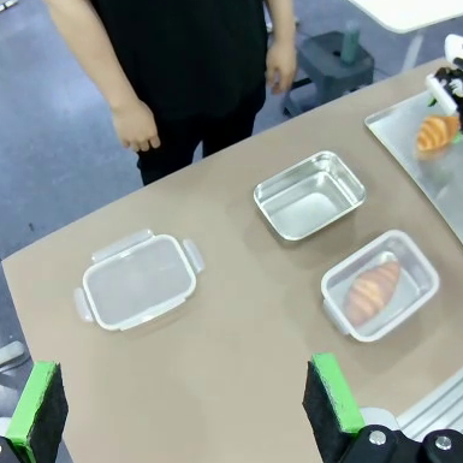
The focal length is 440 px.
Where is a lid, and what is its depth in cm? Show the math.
Pixel: (138, 279)
Opposite edges: (87, 304), (193, 251)
Span in the image = √((193 - 87)² + (304 - 251)²) = 119 px
Real span ≈ 21.0 cm
Depth = focal length · real span / span in the image = 440 · 21.0 / 119 = 77.6 cm
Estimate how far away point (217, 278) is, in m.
0.75
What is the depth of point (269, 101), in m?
2.02
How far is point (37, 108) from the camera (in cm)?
219.9
